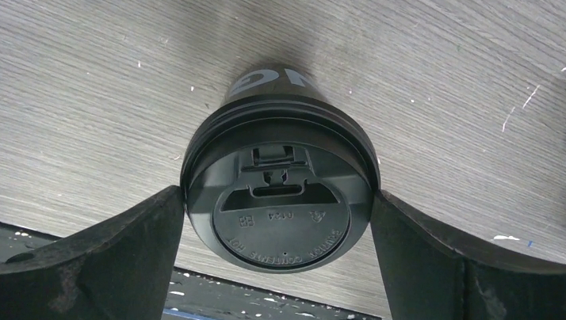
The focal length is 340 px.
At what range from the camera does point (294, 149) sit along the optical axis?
12.7 cm

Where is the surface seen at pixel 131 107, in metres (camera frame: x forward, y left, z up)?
(0.226, 0.101, 0.035)

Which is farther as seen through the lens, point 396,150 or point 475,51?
point 396,150

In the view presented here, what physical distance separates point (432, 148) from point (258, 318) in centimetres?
25.1

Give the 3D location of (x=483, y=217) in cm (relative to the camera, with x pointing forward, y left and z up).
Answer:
(30.5, -17.9, -5.1)

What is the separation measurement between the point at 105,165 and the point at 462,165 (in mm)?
274

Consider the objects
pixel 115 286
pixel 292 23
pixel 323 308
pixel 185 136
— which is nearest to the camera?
pixel 115 286

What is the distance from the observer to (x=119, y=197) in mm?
267

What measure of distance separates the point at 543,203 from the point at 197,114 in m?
0.30

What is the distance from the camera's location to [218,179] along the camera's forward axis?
131mm

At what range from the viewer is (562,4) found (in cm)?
20.5

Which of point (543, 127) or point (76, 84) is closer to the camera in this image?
point (76, 84)

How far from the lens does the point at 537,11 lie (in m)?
0.21

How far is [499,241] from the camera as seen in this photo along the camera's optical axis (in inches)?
12.85

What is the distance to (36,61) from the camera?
0.673 feet

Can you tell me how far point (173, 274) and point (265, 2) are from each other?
25.3cm

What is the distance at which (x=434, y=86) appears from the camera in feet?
0.76

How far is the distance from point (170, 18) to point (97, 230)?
0.14 metres

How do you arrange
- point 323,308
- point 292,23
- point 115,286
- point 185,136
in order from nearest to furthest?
point 115,286
point 292,23
point 185,136
point 323,308

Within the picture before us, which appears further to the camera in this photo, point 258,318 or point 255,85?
point 258,318

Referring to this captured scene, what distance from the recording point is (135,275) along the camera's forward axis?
99 millimetres

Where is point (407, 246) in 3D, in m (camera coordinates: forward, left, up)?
(0.105, -0.038, -0.026)

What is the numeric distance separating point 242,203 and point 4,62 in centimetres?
18.3
